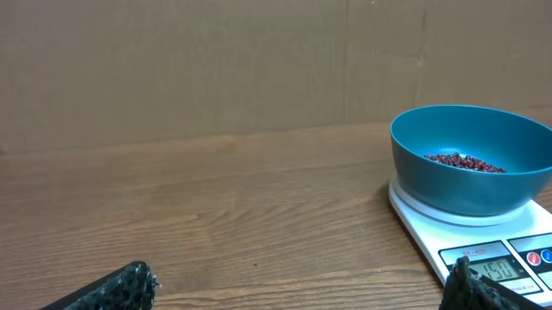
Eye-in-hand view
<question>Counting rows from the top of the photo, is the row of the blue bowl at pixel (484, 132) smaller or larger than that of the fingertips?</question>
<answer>smaller</answer>
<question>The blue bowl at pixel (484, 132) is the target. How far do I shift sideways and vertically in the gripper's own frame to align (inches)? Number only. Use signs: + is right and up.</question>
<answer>(8.8, -2.0)</answer>
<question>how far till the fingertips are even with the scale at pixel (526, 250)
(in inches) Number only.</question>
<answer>6.0</answer>
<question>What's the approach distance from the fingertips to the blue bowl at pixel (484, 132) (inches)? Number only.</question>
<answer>11.4</answer>
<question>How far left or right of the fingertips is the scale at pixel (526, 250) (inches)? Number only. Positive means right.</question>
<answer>8.2</answer>
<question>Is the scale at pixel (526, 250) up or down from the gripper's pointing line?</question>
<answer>down</answer>
